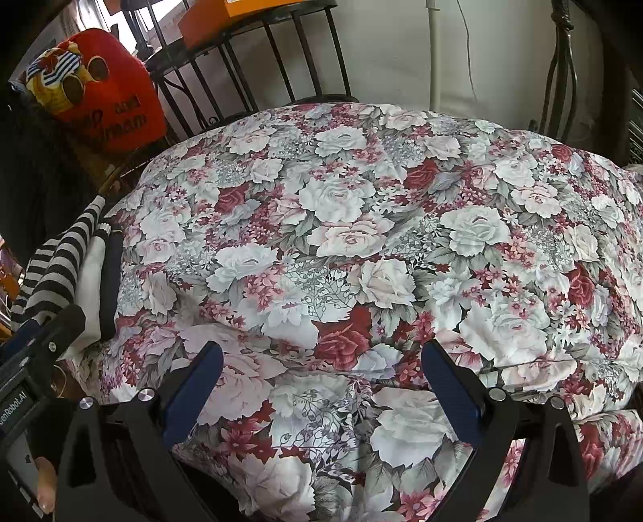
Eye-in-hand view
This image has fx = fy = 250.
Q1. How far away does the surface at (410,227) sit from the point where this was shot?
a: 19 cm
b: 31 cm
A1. b

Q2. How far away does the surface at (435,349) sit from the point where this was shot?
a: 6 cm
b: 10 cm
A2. b

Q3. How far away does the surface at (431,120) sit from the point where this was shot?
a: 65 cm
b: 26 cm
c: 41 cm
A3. c

